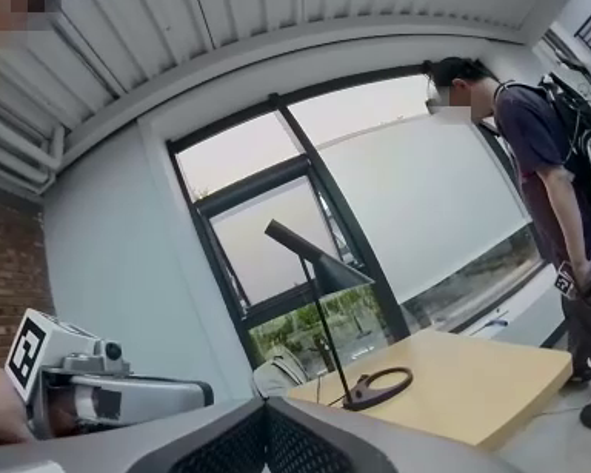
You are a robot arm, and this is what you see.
Operator: Could you estimate how far point (51,247) is from the camera, in m? Roughly is fine.
Robot: ~1.2 metres
Operator: Give the depth of point (113,150) relative to the camera. (Unit: m) Roughly is fine.
Robot: ~1.4 metres
Operator: Tell me the distance from the viewpoint to point (296,196). (Unit: m) Roughly is fine.
Robot: ~1.8 metres
Operator: Estimate depth: point (296,341). (Unit: m) Roughly is fine.
Robot: ~1.5 metres
